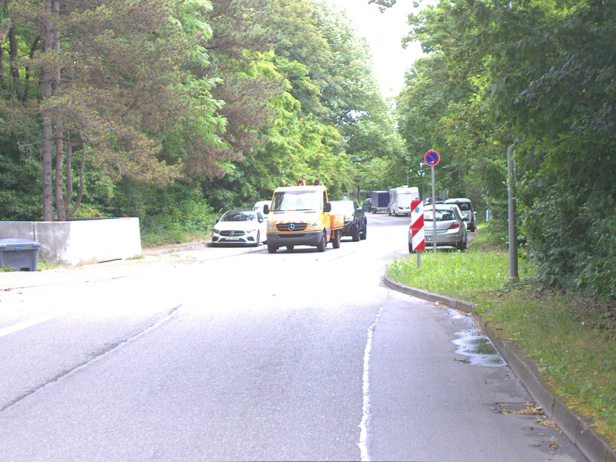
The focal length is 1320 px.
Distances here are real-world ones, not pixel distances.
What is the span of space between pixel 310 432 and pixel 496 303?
30.9 feet

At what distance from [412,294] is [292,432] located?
45.5ft

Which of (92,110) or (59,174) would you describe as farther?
(59,174)

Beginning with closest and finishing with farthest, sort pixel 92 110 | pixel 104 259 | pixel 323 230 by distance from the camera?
pixel 104 259, pixel 92 110, pixel 323 230

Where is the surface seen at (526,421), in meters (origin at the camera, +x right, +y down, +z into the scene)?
(1.60, 1.38, 9.66)

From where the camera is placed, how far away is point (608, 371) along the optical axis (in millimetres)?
10108

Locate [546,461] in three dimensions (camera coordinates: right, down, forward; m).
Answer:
(1.47, 1.41, 8.15)

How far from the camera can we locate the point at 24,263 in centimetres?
2837

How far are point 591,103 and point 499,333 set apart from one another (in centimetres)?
278

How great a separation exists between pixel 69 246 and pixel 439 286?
11.0 m

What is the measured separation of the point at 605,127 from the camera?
1205 cm

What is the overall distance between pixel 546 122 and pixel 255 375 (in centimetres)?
467

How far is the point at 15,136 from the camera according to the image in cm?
4163

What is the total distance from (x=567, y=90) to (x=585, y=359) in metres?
2.43

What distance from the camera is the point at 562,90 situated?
11.8m

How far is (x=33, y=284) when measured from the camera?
982 inches

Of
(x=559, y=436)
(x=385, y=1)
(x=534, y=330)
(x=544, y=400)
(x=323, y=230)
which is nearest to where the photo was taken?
(x=559, y=436)

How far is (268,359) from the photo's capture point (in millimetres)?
13064

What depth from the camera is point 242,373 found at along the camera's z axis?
12105 millimetres

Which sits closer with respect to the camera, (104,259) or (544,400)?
(544,400)

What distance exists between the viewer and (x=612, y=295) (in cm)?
1605

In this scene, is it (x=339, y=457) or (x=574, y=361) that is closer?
(x=339, y=457)

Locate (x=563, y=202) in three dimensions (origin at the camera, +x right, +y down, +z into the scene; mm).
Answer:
(3439, -380, 17768)
